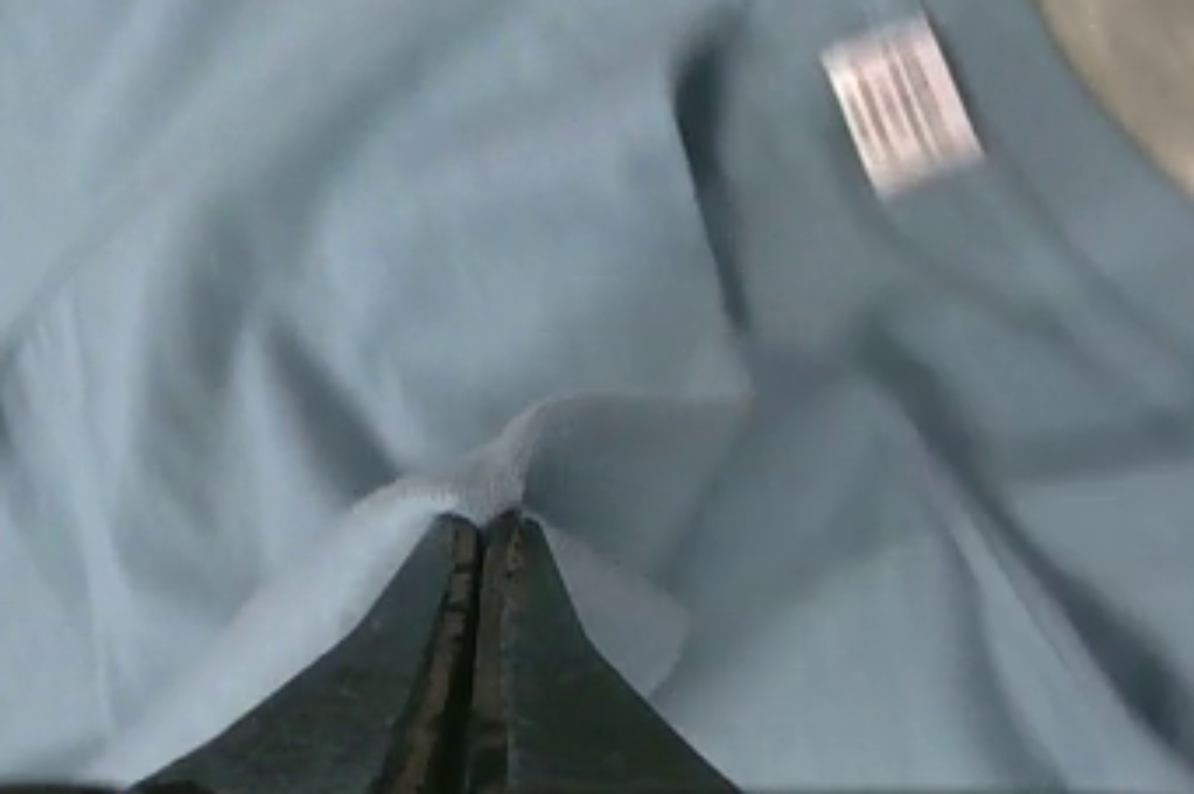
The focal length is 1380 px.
Question: From the label near (894, 82), in which camera directions and by how much does the cloth near (362, 169) lie? Left/right, up/down, forward/back please. (in millimeters)
Answer: left 107 mm / down 10 mm / forward 45 mm

Question: Is the label too wide to fit in the gripper, which opens to 36 mm?
Answer: no

